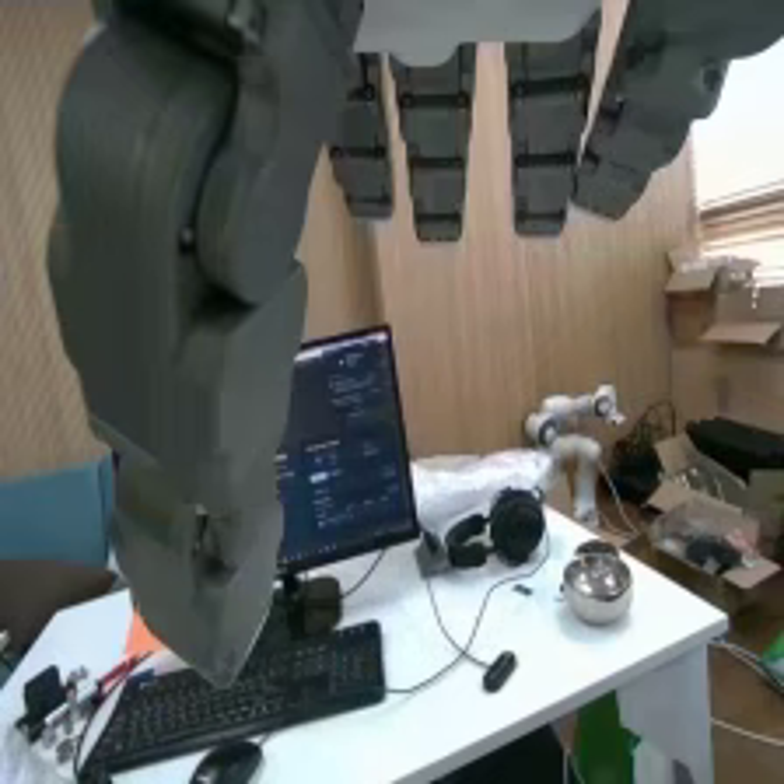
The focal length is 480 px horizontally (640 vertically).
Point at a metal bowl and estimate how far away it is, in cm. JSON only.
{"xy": [596, 589], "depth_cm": 78.1}
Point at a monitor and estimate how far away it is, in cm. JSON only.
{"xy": [344, 470], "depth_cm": 93.4}
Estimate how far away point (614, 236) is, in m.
3.077
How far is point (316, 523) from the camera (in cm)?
92.2
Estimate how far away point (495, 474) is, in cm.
110.3
